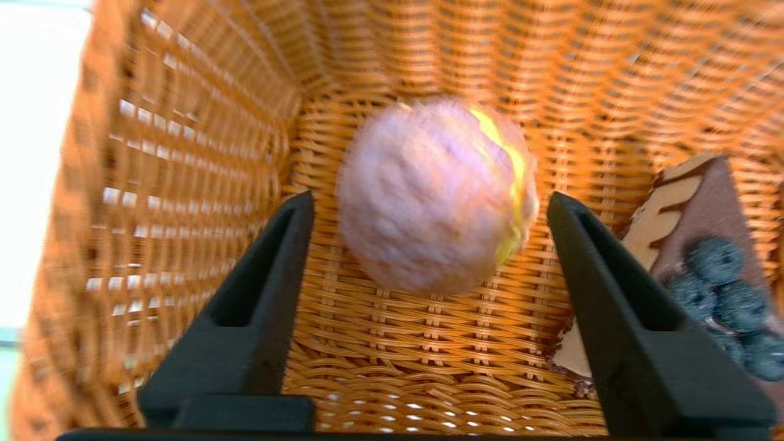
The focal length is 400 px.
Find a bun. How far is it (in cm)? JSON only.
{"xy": [435, 195], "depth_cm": 12.5}
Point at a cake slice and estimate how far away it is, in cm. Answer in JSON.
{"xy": [705, 269], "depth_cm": 13.2}
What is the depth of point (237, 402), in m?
0.064
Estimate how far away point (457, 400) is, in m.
0.163
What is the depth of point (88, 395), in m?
0.109
